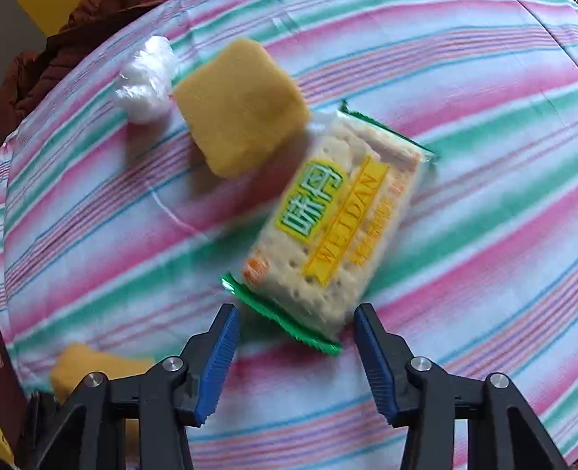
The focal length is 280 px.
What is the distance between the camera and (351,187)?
0.365ft

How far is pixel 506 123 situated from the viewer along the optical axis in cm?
12.4

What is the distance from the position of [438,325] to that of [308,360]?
0.214 feet

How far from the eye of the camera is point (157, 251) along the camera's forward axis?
152mm

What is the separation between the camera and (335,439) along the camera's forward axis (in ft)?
0.369

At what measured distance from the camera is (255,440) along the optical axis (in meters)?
0.120

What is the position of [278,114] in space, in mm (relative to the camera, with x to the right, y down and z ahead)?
(-5, -53, 115)

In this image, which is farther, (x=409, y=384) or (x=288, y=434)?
(x=288, y=434)

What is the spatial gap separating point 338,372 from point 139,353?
117 mm

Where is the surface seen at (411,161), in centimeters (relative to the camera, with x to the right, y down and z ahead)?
(5.1, -3.1, 10.7)

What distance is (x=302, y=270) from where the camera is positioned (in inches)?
4.43

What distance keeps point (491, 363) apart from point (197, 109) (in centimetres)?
19.7

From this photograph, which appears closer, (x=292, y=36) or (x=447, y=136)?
(x=447, y=136)

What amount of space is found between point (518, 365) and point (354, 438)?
9.6cm

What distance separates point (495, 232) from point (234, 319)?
13.6cm

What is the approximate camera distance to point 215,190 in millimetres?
151

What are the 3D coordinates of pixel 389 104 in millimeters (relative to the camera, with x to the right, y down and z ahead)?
(57, -75, 140)

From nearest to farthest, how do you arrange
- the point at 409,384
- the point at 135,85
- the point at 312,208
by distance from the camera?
the point at 409,384, the point at 312,208, the point at 135,85

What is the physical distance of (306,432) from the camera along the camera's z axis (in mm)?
116

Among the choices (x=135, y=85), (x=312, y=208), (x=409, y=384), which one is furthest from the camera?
(x=135, y=85)

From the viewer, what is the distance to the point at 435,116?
0.134 m

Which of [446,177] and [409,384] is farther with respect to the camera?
[446,177]

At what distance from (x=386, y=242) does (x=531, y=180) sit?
109 millimetres
